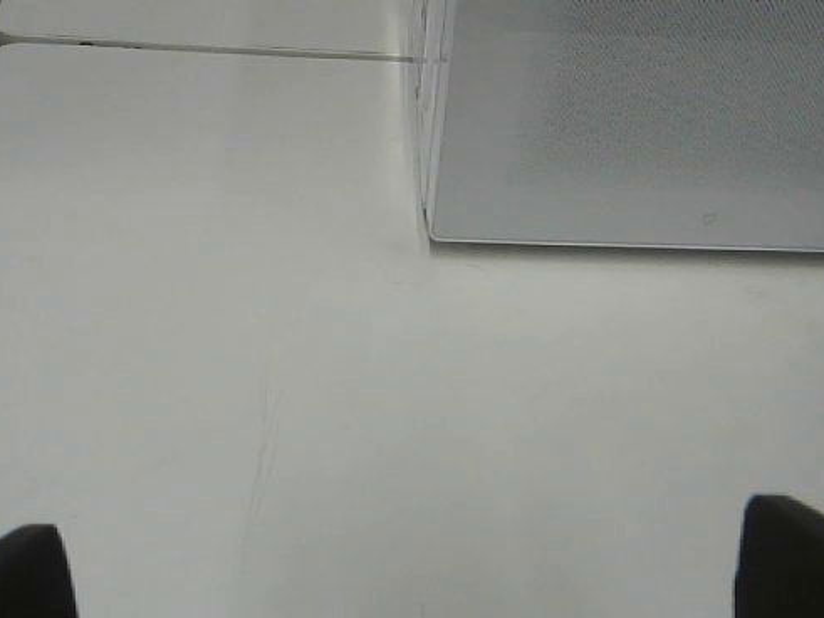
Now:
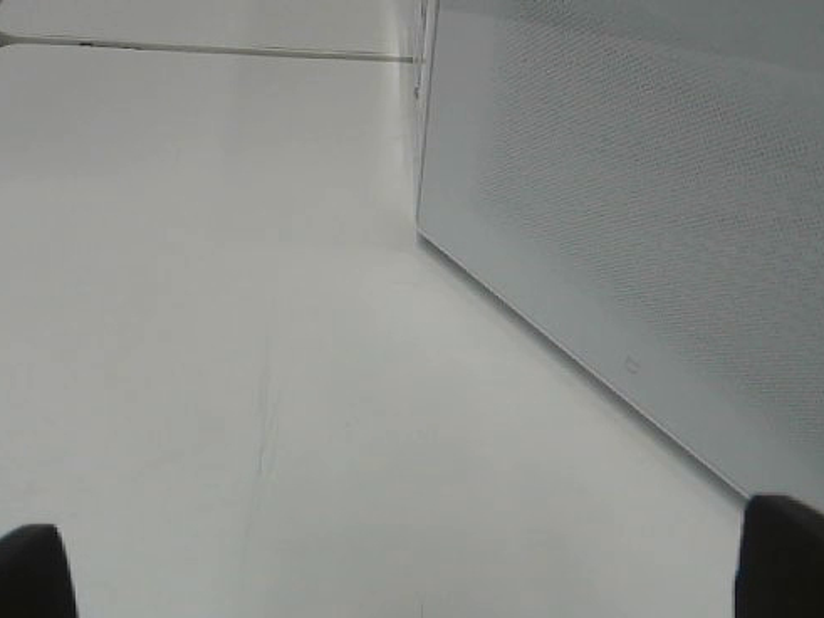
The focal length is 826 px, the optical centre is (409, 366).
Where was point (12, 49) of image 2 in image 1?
[12, 48]
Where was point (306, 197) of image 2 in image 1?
[307, 197]
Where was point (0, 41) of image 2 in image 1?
[0, 40]
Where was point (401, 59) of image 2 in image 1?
[402, 59]
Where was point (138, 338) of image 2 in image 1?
[139, 338]
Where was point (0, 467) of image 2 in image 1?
[1, 468]
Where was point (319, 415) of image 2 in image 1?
[321, 416]
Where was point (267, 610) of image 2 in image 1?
[269, 611]
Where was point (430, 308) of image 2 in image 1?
[431, 308]
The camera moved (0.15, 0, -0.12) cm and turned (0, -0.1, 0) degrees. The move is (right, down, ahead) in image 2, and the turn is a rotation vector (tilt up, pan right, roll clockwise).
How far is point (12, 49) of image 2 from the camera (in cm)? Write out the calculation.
In image 1: (12, 48)
Lens distortion: small
With the camera's turn undone = (12, 48) rotated by (0, 0.1, 0) degrees = (14, 48)
Parallax in x = 14 − 12 = 2 px, too small to triangulate
Estimated depth ≈ 65.9 cm
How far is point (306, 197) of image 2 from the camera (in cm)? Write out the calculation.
In image 1: (307, 197)
Lens distortion: small
With the camera's turn undone = (307, 197) rotated by (0, 0.1, 0) degrees = (308, 197)
Parallax in x = 308 − 306 = 2 px, too small to triangulate
Estimated depth ≈ 56.3 cm
